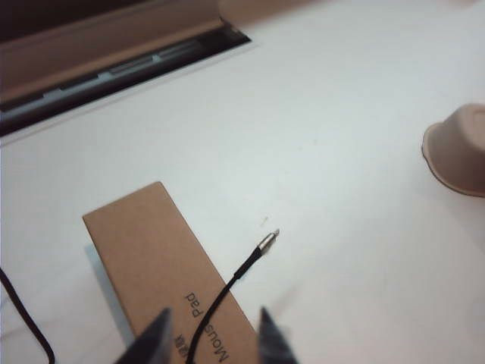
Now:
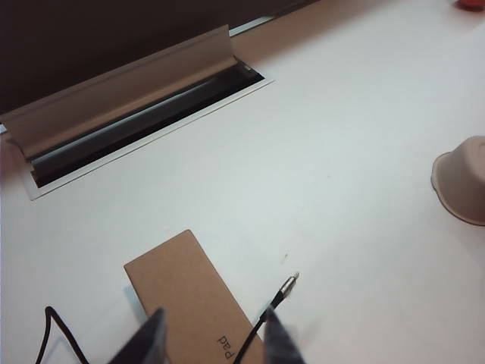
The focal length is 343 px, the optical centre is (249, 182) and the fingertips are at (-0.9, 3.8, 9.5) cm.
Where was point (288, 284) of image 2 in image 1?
[267, 241]
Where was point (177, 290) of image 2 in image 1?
[142, 243]
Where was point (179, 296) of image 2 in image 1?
[144, 249]
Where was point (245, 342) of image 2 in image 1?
[215, 300]
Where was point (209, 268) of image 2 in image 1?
[180, 221]
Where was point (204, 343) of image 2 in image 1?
[169, 300]
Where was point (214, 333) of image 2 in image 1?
[181, 289]
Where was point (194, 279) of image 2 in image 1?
[162, 232]
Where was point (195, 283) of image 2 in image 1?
[163, 236]
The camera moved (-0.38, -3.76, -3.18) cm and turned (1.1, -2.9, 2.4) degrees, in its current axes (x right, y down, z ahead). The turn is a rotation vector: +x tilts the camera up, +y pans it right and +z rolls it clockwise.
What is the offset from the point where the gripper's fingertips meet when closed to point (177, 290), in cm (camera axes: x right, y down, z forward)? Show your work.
Same point in image 1: (142, 243)
Lens distortion: small
Corrected for the turn = (142, 243) rotated by (-1.1, 2.9, -2.4) degrees = (163, 253)
Parallax in y = 253 - 290 = -37 px
Pixels from centre = 253 - 182 = 71 px
Depth = (focal length × move down - pixels from centre × move ahead) / parallax = (343 × (-3.76) - 71 × (-3.18)) / (-37) = (-1289.68 - (-225.78)) / (-37) = -1063.9 / (-37) = 28.8 cm
Right of the camera = (x - centre x) × depth / focal length = (177 - 249) × 28.8 / 343 = -6.0 cm
Down from the camera = (y - centre y) × depth / focal length = (290 - 182) × 28.8 / 343 = 9.1 cm
Offset = (right, down, depth) - fingertips = (-6.0, 9.1, 28.8) - (-0.9, 3.8, 9.5) = (-5.1, 5.3, 19.3) cm
Between the fingers? no
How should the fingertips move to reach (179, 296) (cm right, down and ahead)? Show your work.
Same point in image 1: (144, 249)
Lens distortion: small
Corrected for the turn = (144, 249) rotated by (-1.1, 2.9, -2.4) degrees = (165, 259)
Parallax in y = 259 - 296 = -37 px
Pixels from centre = 259 - 182 = 77 px
Depth = (focal length × move down - pixels from centre × move ahead) / parallax = (343 × (-3.76) - 77 × (-3.18)) / (-37) = (-1289.68 - (-244.86)) / (-37) = -1044.82 / (-37) = 28.2 cm
Right of the camera = (x - centre x) × depth / focal length = (179 - 249) × 28.2 / 343 = -5.8 cm
Down from the camera = (y - centre y) × depth / focal length = (296 - 182) × 28.2 / 343 = 9.4 cm
Offset = (right, down, depth) - fingertips = (-5.8, 9.4, 28.2) - (-0.9, 3.8, 9.5) = (-4.9, 5.6, 18.7) cm
Between the fingers? no
